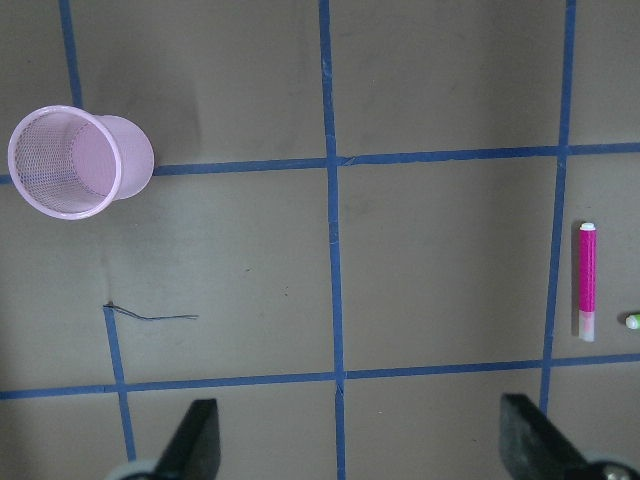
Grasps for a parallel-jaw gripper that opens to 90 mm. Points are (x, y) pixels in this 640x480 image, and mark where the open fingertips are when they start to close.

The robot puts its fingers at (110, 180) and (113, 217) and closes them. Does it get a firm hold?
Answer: Yes

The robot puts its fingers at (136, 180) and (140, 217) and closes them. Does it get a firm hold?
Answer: No

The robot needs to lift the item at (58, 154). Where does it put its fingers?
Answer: [[106, 106], [121, 212]]

